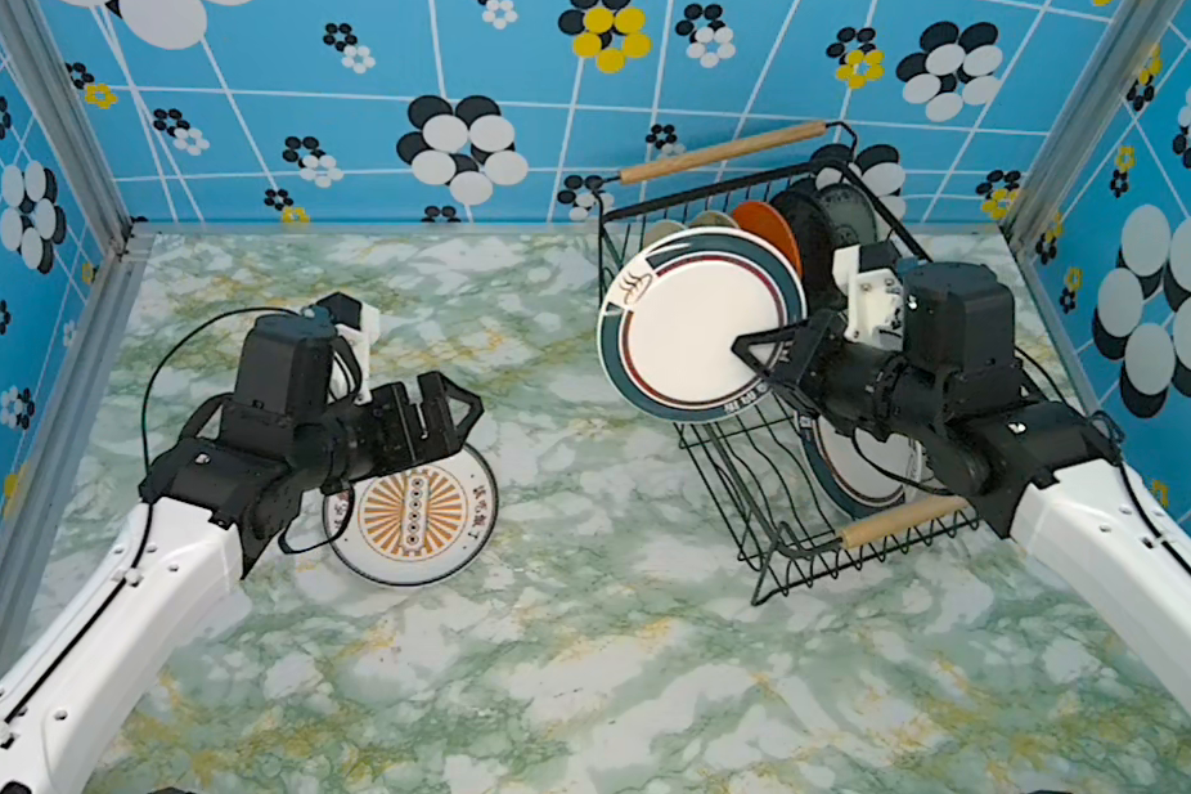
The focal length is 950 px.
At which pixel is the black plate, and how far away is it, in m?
(804, 210), 1.039 m
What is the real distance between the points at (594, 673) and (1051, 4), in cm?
84.8
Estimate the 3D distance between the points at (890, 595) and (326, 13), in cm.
83.9
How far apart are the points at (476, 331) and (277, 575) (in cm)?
35.9
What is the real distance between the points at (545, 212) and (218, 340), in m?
0.447
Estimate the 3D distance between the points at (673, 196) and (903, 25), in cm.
31.4
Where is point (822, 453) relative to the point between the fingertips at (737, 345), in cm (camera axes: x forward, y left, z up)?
19.1, -13.5, -12.0
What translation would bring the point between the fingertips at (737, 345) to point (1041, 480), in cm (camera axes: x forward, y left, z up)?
-25.4, -11.4, -6.9
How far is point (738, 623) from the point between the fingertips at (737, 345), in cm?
28.9
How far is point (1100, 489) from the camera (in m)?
0.535
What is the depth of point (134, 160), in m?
1.174
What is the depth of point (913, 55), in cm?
107.3
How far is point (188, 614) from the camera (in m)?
0.526
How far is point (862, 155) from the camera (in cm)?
118.2
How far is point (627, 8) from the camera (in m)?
1.037
